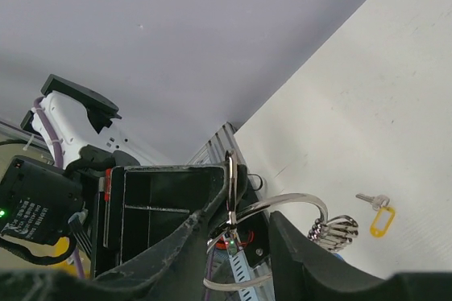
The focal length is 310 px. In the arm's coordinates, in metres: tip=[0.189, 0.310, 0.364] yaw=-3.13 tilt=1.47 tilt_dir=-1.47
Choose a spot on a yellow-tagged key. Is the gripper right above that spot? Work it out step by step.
Yellow-tagged key: at (386, 212)
Spot straight below the gripper: (238, 215)
Gap right in the picture ~ -0.031 m (measured in the arm's xy plane; from this camera angle, the point appears right of the landing spot)
Gap up in the picture ~ 0.134 m
Picture right, in the arm's axes = (cos(yaw), sin(yaw)) = (cos(-3.13), sin(-3.13)) = (-1.000, -0.012)
Picture up, in the arm's axes = (-sin(yaw), cos(yaw)) = (0.012, -1.000)
Move = gap right * picture right + gap up * picture up = -0.031 * (-1.000, -0.012) + 0.134 * (0.012, -1.000) = (0.033, -0.134) m
Goal = tip + move = (0.189, 0.310) + (0.033, -0.134) = (0.222, 0.176) m
Distance to move = sqrt(0.033**2 + (-0.134)**2) = 0.138 m
Lined up (within 0.02 m)? 0.138 >= 0.02, so no
